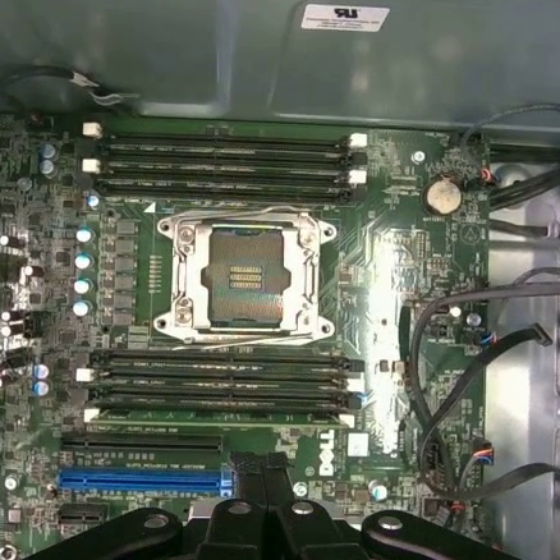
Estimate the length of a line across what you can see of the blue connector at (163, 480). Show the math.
Actual size ~ 9.3 cm
Opposite edges: (58, 479), (221, 482)
Apparent size = sqrt((221 - 58)**2 + (482 - 479)**2) = 163 px
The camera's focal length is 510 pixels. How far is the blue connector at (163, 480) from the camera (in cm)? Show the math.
Depth = focal length * actual size / apparent size = 510 * 9.3 / 163 = 29.1 cm
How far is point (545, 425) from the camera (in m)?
0.315
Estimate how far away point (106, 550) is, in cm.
9.4
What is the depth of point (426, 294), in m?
0.300
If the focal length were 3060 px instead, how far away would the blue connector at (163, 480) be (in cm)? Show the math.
Depth = focal length * actual size / apparent size = 3060 * 9.3 / 163 = 174.6 cm
